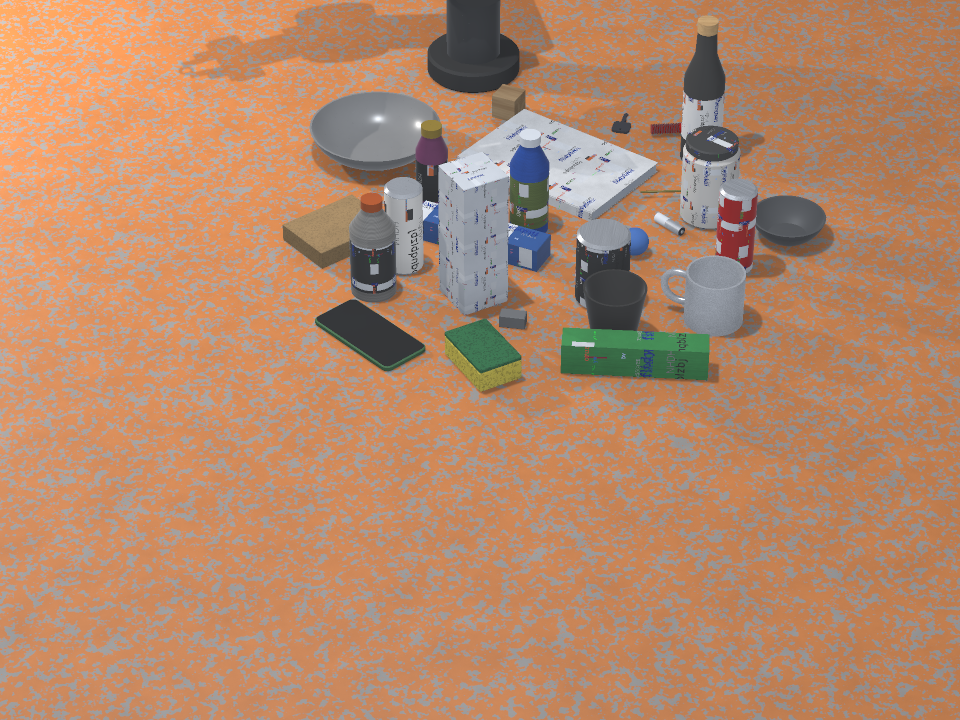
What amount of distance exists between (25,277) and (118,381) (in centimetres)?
28.4

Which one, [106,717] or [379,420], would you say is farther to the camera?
[379,420]

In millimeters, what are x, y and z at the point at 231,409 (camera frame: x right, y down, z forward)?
(-325, 65, 3580)

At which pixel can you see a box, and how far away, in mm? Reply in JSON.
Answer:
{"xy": [635, 353], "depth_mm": 3613}

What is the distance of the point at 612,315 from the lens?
364.1 cm

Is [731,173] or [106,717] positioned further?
[731,173]

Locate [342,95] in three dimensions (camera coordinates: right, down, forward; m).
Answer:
(-0.211, -0.406, 4.203)

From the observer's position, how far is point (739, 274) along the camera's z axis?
371.7 cm

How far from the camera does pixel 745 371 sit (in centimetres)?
364.7

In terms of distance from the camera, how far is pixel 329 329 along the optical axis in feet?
12.163

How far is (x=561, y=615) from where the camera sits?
10.708ft

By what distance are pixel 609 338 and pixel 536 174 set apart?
1.063ft

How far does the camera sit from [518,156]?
3.833 metres

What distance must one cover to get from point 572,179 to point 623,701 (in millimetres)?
1066

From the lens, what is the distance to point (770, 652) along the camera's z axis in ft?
10.541

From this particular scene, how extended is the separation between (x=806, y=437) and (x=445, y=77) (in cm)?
97.9

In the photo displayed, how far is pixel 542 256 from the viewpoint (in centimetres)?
383.3

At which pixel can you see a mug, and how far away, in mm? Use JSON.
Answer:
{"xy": [710, 294], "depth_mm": 3669}

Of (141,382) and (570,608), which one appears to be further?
(141,382)
